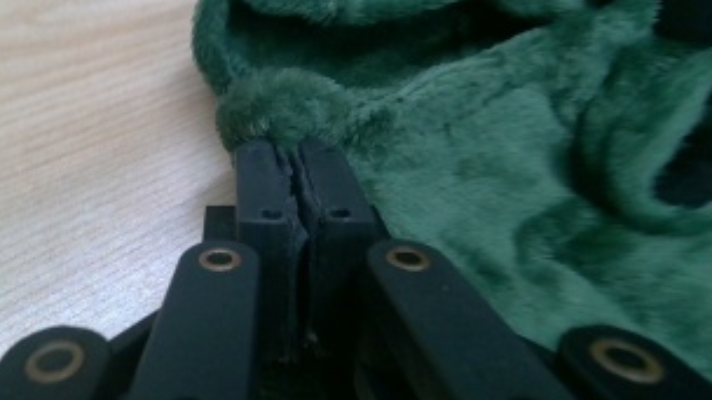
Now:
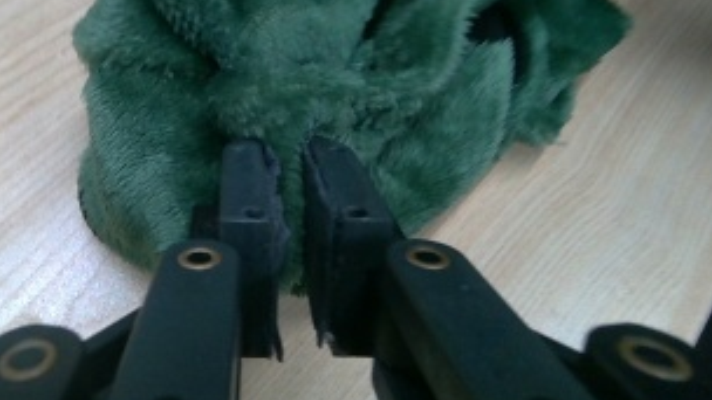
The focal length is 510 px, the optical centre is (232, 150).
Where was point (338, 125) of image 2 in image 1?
moved
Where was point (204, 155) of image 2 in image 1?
moved
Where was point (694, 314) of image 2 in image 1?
out of view
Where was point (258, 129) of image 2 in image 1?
moved
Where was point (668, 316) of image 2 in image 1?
out of view
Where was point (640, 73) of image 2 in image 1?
out of view
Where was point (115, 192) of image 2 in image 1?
moved
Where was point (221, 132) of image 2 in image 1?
moved
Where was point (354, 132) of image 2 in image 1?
moved
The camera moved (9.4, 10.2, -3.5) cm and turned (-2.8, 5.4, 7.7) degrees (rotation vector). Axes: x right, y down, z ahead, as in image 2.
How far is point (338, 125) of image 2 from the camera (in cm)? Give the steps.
Match in image 1: it moved, so can't triangulate
Depth by eye ~ 10.2 cm
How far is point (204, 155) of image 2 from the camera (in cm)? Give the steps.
Match in image 1: it moved, so can't triangulate
Depth by eye ~ 10.1 cm
